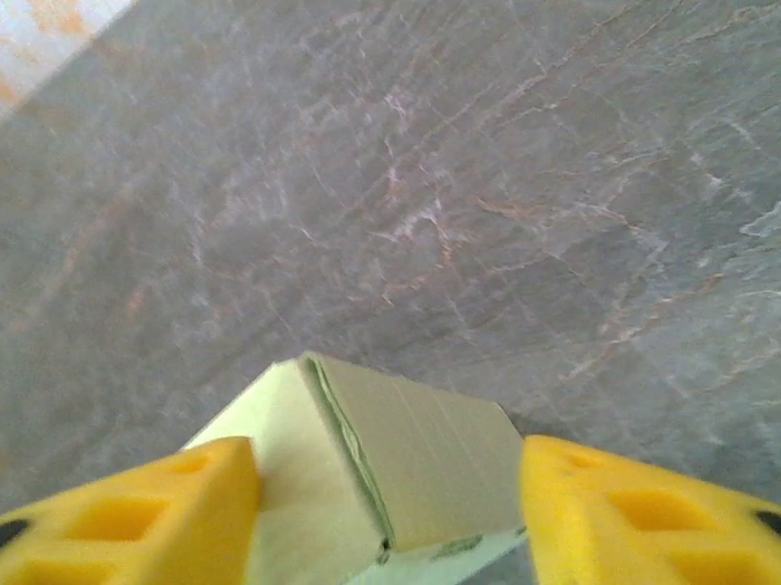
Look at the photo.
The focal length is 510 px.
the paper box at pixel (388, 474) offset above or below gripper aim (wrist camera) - 0.2 inches down
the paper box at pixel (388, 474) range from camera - 3.8 inches
